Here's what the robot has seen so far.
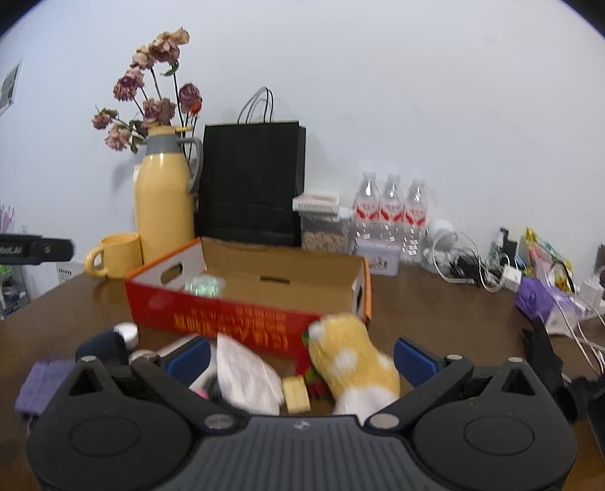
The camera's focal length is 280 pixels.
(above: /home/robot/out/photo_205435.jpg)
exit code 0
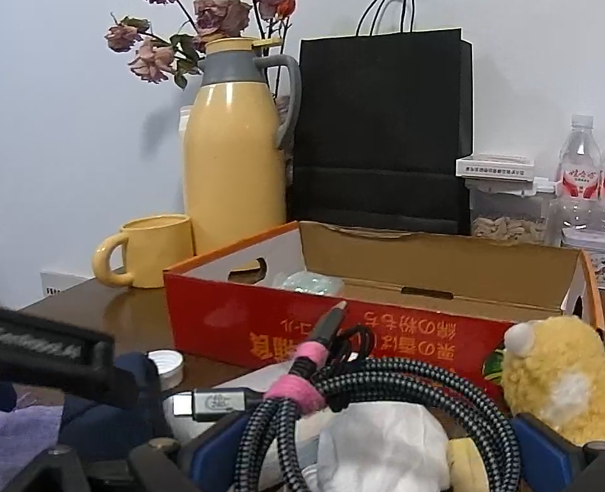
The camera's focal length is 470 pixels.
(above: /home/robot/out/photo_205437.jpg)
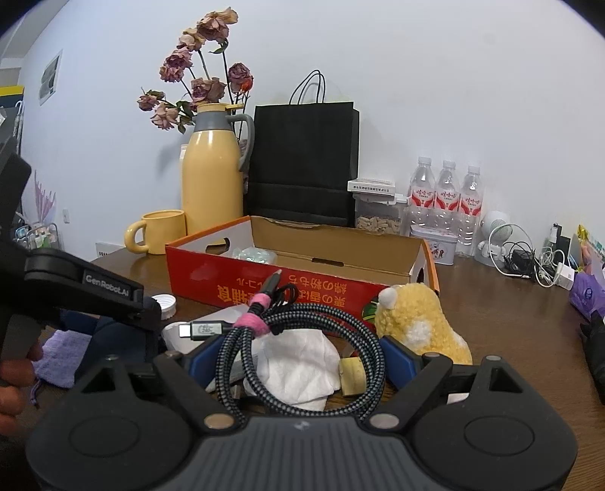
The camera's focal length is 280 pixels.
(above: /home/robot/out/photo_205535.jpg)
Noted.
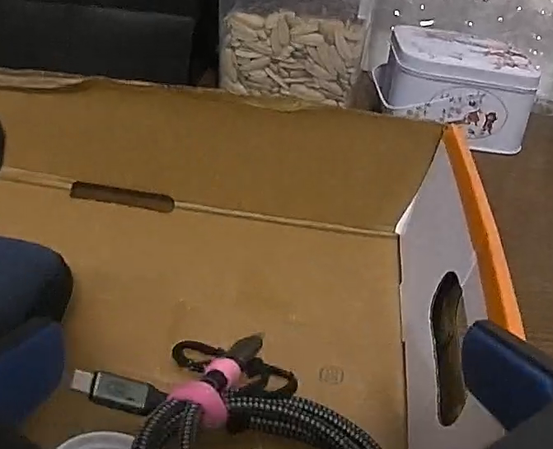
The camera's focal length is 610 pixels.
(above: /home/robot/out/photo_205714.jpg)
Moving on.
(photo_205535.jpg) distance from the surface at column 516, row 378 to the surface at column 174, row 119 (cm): 77
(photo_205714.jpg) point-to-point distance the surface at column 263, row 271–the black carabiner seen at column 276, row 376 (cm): 7
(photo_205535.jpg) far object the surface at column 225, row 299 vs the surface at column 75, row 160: surface at column 75, row 160
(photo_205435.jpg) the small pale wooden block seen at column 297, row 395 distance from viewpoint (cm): 25
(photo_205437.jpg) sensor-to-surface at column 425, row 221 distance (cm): 64
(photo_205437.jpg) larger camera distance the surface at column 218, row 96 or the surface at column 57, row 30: surface at column 57, row 30
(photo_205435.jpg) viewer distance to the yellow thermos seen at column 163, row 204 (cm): 53
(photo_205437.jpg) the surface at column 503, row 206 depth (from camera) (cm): 57
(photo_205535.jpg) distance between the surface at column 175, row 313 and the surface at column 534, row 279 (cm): 71
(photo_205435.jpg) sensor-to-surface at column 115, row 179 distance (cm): 81
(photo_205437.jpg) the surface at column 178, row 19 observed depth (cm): 92
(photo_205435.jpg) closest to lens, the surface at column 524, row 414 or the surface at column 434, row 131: surface at column 524, row 414
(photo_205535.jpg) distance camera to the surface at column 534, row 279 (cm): 49
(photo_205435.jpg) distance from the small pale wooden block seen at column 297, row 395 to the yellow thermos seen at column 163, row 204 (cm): 48
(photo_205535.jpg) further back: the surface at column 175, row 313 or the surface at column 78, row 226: surface at column 78, row 226
